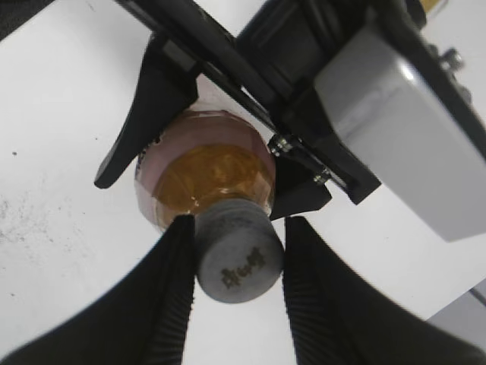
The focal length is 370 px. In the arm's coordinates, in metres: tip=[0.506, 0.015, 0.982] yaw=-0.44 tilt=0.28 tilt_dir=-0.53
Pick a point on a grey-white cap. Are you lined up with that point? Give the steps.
Grey-white cap: pixel (238, 262)
Where the gripper would land: (241, 246)
Gap right in the picture ~ -0.005 m
Gap up in the picture ~ 0.005 m (as if seen from straight overhead; perspective puts the point's pixel below the landing spot)
Picture right, in the arm's axes = (cos(yaw), sin(yaw)) = (cos(-0.44), sin(-0.44)) = (0.905, -0.426)
Picture up, in the arm's axes = (-sin(yaw), cos(yaw)) = (0.426, 0.905)
Move = gap right * picture right + gap up * picture up = -0.005 * (0.905, -0.426) + 0.005 * (0.426, 0.905) = (-0.002, 0.007) m
Target = tip + move = (0.506, 0.015) + (-0.002, 0.007) = (0.504, 0.022) m
Length of the move = sqrt((-0.002)**2 + 0.007**2) = 0.007 m
Lined up (within 0.02 m)? 0.007 < 0.02, so yes
